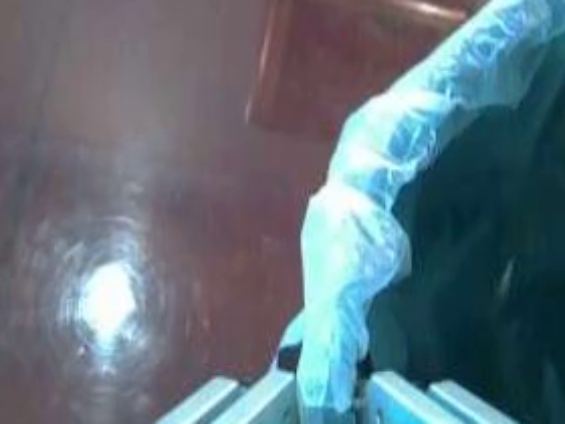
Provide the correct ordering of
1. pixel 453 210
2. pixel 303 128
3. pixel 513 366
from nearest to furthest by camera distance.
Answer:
pixel 453 210 → pixel 513 366 → pixel 303 128

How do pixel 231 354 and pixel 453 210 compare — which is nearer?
pixel 453 210

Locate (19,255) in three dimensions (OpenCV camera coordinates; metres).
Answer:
(-0.195, 0.023, 0.490)

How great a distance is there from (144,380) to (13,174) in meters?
0.175

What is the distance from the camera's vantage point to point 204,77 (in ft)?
2.065

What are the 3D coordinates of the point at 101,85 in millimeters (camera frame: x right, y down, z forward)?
(-165, -88, 595)

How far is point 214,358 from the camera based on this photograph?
0.483 meters

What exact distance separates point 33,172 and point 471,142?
0.416 metres

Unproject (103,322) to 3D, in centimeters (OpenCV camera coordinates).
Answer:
(-12.8, 5.8, 47.8)

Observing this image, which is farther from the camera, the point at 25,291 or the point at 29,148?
the point at 29,148

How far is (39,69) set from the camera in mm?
588

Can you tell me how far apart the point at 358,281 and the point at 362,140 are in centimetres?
3.3

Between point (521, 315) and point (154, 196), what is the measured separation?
349 millimetres

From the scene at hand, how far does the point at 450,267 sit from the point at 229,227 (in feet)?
1.077

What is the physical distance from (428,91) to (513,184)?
0.234 feet

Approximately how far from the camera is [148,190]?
21.57 inches

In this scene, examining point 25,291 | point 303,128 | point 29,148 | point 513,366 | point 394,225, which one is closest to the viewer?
point 394,225

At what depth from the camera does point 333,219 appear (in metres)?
0.170

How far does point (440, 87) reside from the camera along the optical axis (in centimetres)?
18.3

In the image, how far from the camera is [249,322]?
19.85 inches

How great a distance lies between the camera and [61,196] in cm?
52.5

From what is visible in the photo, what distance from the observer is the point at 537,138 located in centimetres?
22.5

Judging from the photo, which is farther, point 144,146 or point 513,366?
point 144,146
